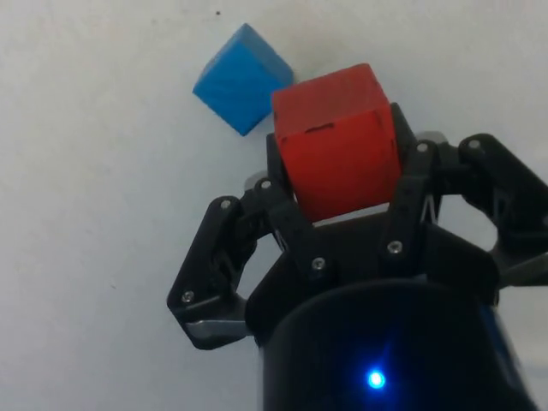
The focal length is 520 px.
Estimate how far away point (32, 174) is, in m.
0.457
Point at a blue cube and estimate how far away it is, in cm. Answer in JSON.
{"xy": [241, 80], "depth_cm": 35.0}
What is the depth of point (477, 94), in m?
0.400
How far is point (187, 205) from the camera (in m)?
0.468
